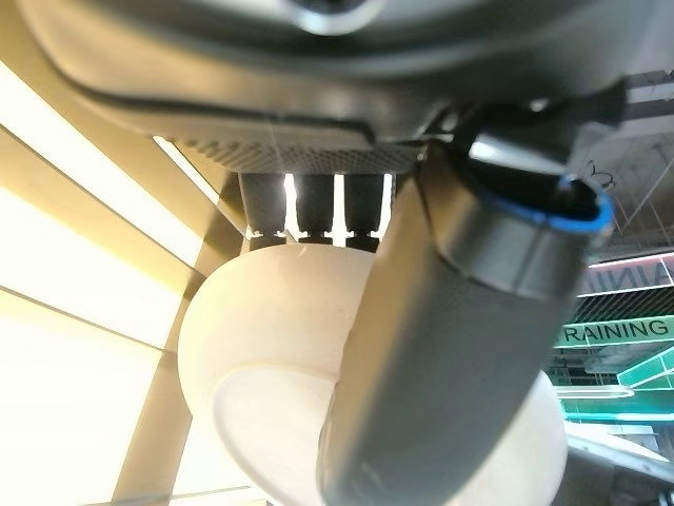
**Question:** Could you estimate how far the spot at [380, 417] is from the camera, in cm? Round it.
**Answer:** The depth is 7 centimeters.

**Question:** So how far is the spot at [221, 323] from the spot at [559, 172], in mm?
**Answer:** Best guess: 133 millimeters.

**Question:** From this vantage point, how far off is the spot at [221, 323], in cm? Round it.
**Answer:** The camera is 14 centimeters from the spot at [221, 323].

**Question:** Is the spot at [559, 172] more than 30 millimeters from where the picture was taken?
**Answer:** yep

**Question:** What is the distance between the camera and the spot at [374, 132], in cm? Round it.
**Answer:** The spot at [374, 132] sits about 7 centimeters away.

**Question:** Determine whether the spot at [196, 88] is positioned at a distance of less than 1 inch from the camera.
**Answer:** nope

